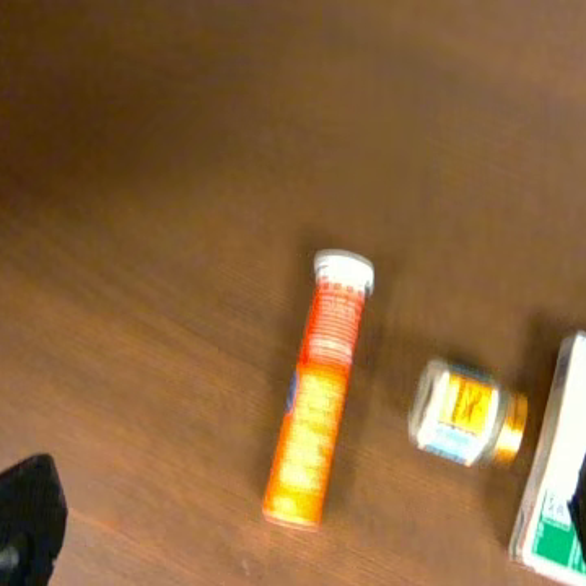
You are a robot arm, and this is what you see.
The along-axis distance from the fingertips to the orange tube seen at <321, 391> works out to 0.149 metres.
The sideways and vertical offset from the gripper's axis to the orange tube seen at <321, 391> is 0.001 metres left and 0.090 metres down.
